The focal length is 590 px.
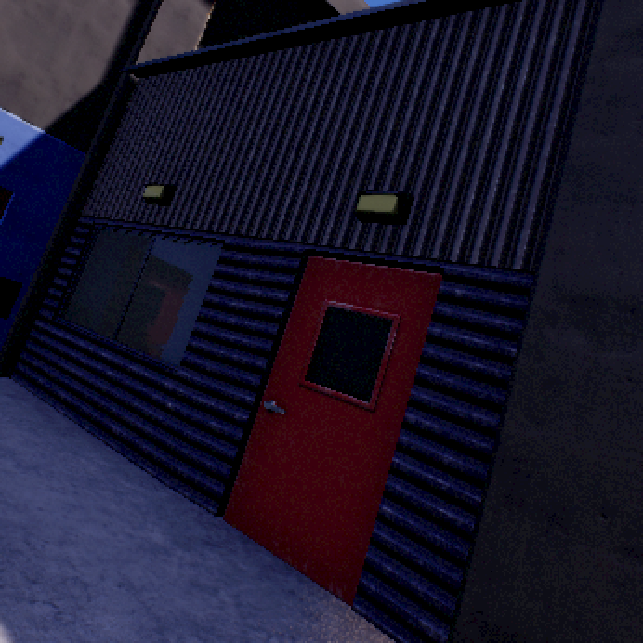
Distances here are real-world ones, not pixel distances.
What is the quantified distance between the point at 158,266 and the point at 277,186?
2072 mm

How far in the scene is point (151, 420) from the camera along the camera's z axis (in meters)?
6.34

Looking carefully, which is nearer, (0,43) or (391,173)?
(391,173)

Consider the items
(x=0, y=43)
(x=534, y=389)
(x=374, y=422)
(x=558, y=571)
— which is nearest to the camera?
(x=558, y=571)

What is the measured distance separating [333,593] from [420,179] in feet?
10.8

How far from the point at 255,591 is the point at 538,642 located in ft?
5.51

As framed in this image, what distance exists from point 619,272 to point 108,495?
13.4 ft

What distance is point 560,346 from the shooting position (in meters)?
3.88

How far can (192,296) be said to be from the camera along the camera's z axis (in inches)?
265

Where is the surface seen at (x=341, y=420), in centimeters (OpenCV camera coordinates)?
(13, 76, 507)

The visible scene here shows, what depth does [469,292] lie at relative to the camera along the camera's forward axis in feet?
15.0

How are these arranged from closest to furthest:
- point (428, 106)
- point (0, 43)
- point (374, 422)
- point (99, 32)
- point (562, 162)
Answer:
point (562, 162) → point (374, 422) → point (428, 106) → point (0, 43) → point (99, 32)

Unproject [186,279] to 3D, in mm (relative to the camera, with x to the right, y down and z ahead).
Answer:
(-1595, -520, 6872)

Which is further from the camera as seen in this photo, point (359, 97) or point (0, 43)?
point (0, 43)

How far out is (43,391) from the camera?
308 inches

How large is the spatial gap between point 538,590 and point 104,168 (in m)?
7.77

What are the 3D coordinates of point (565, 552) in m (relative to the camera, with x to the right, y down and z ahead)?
(1.30, 1.20, 3.62)

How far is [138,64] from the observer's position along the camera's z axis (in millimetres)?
8542

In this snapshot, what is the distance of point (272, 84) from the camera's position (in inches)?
266

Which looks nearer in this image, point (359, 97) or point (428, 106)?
point (428, 106)

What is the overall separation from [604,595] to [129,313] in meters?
5.70

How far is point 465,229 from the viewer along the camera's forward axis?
15.5ft

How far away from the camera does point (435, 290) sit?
4.85m
